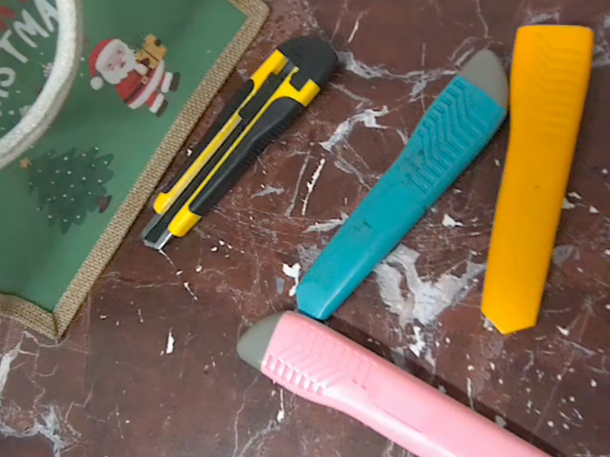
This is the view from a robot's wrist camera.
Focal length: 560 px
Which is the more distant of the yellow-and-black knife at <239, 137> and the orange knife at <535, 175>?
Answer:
The yellow-and-black knife
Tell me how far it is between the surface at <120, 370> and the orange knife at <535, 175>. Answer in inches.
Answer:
Approximately 10 inches
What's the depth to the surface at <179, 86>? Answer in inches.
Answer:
Approximately 14 inches
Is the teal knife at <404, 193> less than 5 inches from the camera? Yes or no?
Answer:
No
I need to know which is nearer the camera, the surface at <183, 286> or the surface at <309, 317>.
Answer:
The surface at <309, 317>
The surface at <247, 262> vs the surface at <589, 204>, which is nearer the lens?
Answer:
The surface at <589, 204>
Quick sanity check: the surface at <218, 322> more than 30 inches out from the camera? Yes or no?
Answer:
No
